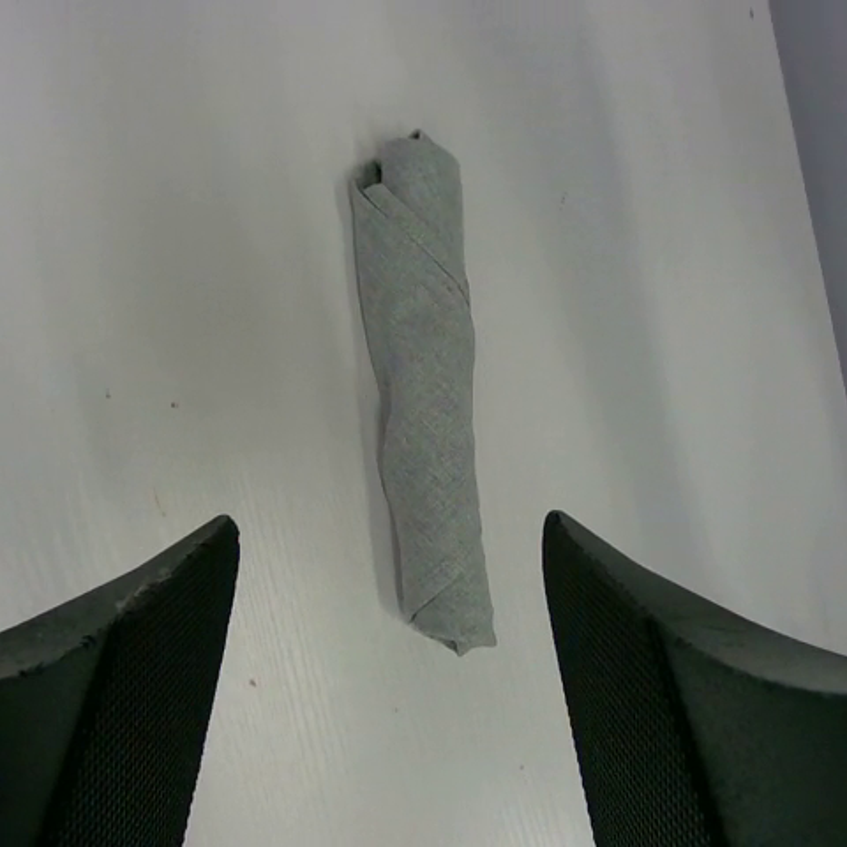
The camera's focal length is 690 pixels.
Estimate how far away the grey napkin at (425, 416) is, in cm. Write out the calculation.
Physical size ≈ 26.2 cm
Edge pixels: (400, 138), (446, 644)
Size in the image = sqrt((446 - 400)^2 + (644 - 138)^2) = 508 px
Distance from the camera = focal length * physical size / size in the image = 690 * 26.2 / 508 = 35.6 cm
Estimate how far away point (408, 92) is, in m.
0.388
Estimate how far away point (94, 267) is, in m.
0.304
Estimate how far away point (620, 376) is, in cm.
46.1
